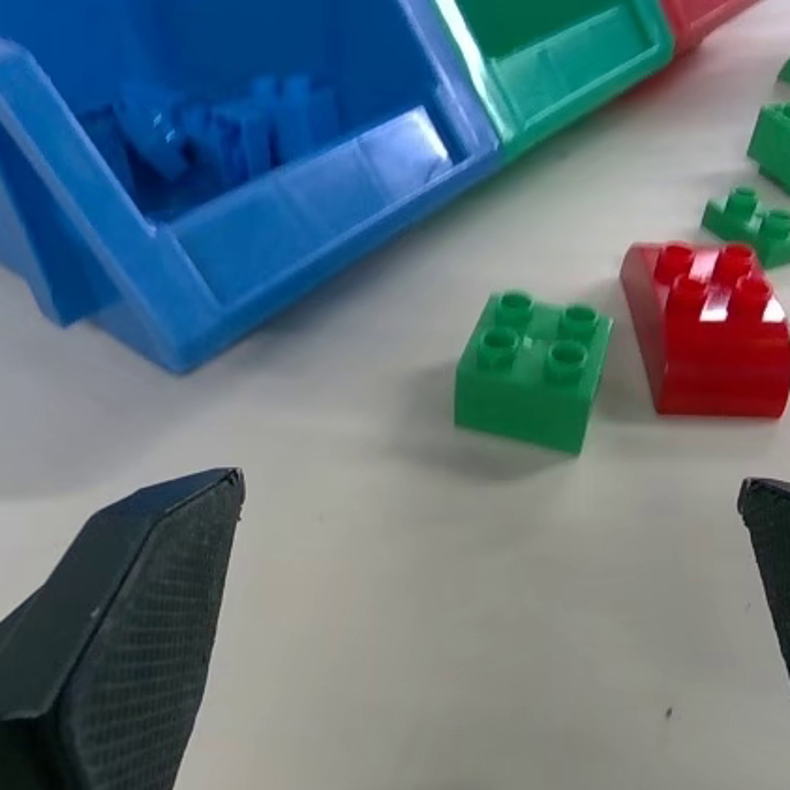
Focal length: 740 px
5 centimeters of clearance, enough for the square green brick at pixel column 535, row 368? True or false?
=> true
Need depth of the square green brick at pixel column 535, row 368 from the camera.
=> about 16.6 centimeters
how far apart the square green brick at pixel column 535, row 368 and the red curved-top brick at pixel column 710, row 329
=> about 4.5 centimeters
